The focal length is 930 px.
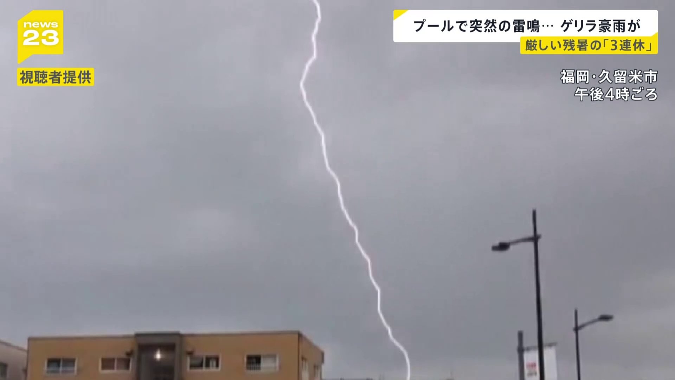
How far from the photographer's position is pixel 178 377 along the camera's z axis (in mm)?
51188

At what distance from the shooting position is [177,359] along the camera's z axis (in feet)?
168

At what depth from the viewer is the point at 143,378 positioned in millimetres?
51438

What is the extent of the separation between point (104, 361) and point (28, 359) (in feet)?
13.7

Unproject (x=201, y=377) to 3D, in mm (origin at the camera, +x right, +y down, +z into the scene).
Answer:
(-7581, 10398, 51594)

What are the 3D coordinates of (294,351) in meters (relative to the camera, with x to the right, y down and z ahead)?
(-2.39, 8.94, 51.41)

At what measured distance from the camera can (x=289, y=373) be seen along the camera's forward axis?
51.0 meters

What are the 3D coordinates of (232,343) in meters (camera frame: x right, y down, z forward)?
(-5.90, 8.62, 51.94)

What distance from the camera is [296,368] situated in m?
51.1

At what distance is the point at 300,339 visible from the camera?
170ft

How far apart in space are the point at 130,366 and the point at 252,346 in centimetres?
701

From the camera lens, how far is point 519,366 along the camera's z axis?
4234 cm

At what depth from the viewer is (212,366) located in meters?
51.7

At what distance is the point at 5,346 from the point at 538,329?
39126 millimetres

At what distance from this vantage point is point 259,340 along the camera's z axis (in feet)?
170

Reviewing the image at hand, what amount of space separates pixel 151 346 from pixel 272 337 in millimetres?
6792

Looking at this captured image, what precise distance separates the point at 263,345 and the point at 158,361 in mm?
6004

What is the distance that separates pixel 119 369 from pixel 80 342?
2691 millimetres
